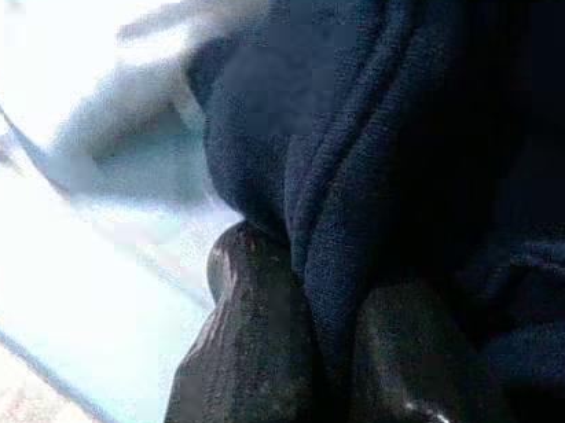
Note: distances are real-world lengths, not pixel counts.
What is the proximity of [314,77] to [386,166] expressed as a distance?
0.016 metres

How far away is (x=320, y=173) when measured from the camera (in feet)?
0.219

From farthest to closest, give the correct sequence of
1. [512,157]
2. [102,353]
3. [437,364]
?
1. [102,353]
2. [512,157]
3. [437,364]

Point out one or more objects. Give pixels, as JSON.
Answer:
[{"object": "navy garment", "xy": [487, 122]}]

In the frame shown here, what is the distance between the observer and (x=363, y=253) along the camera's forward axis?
0.221ft

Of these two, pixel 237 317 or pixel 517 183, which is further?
pixel 517 183

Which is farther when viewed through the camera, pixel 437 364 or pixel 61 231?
pixel 61 231

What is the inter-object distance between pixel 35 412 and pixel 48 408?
0.019m

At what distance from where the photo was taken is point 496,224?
0.086 m

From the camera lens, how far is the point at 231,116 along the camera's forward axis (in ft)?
0.272

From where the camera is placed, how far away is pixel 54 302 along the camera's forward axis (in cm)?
14.3

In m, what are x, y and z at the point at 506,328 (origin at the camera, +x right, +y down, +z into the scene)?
(0.034, 0.018, 0.085)

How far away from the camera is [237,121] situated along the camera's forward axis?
8.2cm

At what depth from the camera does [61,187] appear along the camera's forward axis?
0.519 feet

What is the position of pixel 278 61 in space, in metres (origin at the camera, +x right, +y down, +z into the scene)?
(-0.001, -0.021, 0.079)

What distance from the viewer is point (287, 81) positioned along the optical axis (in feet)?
0.254

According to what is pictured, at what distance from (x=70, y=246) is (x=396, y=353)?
0.114m
